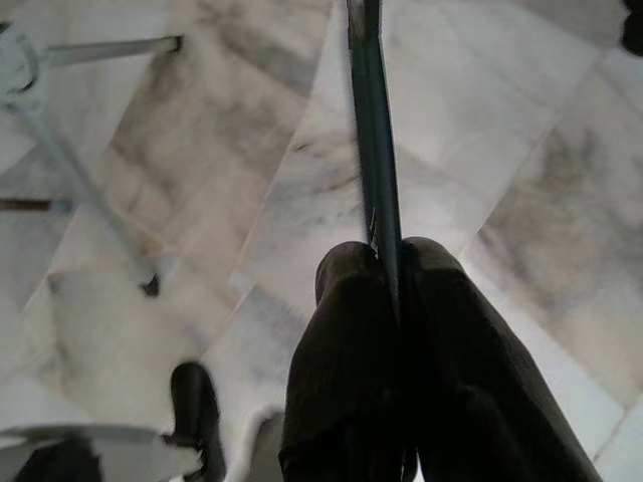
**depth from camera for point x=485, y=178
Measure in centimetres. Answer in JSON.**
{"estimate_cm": 68}

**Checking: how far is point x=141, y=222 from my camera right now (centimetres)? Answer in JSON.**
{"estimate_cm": 73}

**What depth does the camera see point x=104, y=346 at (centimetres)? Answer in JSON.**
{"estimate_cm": 70}

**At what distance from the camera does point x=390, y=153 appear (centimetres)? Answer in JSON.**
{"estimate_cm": 8}

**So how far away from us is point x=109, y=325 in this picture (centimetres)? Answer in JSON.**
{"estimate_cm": 71}

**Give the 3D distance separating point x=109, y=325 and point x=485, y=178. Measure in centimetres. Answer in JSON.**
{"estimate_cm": 70}

